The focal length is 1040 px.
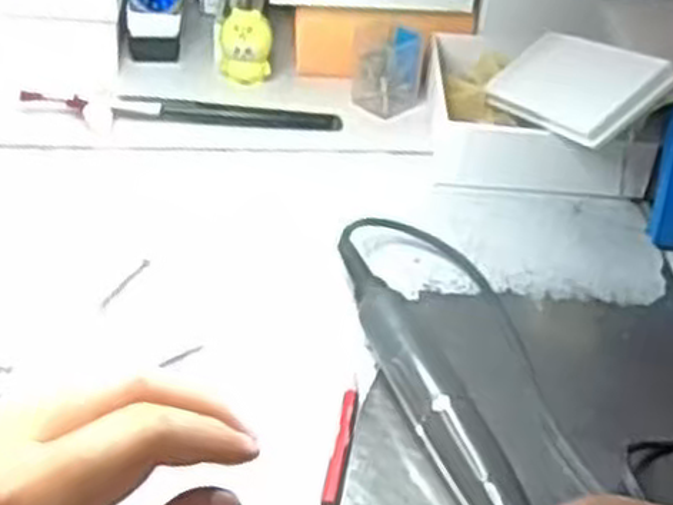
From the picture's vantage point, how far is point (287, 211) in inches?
23.11

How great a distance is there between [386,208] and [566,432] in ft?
0.619

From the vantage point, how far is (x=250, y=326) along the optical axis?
507mm

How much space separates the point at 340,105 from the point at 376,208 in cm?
12.5

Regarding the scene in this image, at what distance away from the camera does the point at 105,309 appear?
1.682 feet

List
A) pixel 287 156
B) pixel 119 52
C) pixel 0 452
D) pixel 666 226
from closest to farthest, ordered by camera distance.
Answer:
pixel 0 452
pixel 666 226
pixel 287 156
pixel 119 52

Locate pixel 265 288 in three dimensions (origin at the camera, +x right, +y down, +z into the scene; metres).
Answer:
(-0.036, 0.018, 0.530)

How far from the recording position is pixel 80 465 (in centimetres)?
29.1

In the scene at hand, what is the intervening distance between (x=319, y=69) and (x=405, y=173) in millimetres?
130

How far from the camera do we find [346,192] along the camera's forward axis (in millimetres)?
604

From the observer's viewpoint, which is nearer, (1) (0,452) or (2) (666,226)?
(1) (0,452)

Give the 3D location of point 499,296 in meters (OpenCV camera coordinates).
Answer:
(0.084, 0.023, 0.532)

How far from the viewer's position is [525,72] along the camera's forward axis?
0.652m

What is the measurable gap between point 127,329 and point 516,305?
19.4cm

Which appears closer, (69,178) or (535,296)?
(535,296)

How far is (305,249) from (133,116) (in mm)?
160

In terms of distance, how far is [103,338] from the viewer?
19.54 inches

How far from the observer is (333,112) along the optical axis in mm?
688

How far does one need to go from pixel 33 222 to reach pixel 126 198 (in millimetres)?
53

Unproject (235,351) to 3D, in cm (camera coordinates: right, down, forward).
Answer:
(-4.8, 4.7, 49.0)

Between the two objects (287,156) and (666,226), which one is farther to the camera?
(287,156)

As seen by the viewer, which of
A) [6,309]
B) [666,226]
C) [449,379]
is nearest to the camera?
[449,379]

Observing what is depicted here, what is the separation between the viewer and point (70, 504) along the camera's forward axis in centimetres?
29.1
